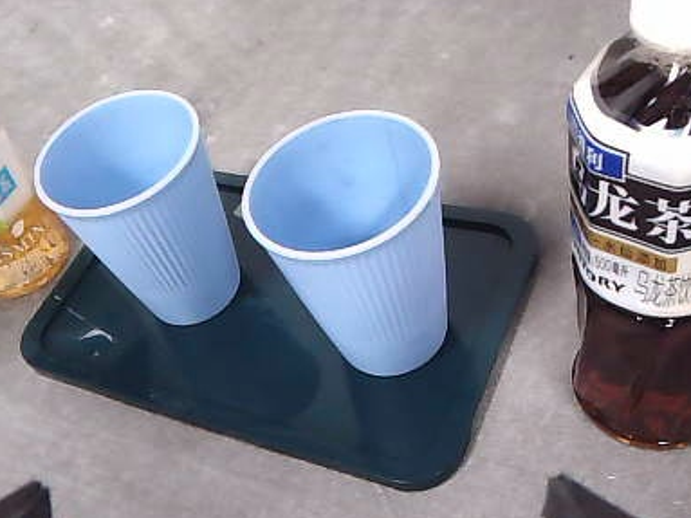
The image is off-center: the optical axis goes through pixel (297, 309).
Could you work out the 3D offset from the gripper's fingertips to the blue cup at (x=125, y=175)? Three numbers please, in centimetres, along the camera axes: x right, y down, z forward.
(-9.1, -9.9, 30.1)

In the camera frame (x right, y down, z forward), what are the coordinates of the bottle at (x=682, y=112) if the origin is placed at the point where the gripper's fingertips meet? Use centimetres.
(10.0, -8.1, 9.0)

